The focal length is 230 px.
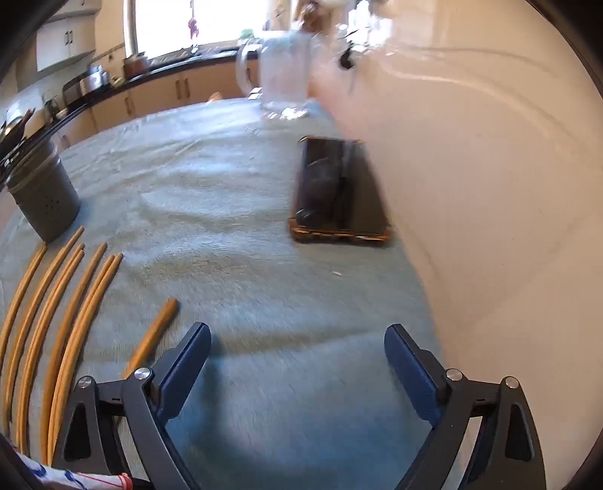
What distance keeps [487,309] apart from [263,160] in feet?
0.957

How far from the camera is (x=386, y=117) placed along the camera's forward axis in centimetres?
34.4

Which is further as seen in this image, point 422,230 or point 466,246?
point 422,230

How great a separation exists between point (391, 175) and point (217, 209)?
0.331m

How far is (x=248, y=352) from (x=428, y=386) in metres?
0.085

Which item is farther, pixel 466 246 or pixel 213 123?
pixel 213 123

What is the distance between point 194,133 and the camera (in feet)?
0.893

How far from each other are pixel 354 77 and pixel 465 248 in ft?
1.585

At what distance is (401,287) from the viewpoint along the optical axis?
13.8 centimetres

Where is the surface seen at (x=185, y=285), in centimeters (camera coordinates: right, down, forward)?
(-6.9, 1.5, 13.1)

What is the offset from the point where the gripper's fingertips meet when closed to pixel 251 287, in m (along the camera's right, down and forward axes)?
(-0.028, -0.021, 0.005)

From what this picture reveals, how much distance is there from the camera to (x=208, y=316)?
121 mm

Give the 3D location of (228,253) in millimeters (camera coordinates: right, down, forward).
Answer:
(-46, -5, 148)

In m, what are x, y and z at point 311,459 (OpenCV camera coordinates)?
(0.006, 0.092, 0.078)

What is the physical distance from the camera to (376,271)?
0.475 feet

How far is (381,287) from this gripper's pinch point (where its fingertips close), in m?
0.056

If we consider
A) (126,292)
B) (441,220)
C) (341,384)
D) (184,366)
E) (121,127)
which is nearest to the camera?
(184,366)

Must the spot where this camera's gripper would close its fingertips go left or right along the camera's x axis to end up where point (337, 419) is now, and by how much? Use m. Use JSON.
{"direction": "right", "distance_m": 0.018}

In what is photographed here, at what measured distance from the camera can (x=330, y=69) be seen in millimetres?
573

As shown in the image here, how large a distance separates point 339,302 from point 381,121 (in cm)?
40.0

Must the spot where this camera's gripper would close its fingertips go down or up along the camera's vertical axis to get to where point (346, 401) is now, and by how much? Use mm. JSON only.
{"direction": "down", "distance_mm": 32}

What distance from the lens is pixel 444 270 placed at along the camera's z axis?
10.36 inches

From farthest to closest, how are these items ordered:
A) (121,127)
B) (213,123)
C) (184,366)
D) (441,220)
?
1. (121,127)
2. (213,123)
3. (441,220)
4. (184,366)

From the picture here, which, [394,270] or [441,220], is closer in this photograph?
[394,270]

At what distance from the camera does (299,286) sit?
13.6 cm

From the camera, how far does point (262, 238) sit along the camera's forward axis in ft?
0.517

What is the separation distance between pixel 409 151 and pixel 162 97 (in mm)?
1433
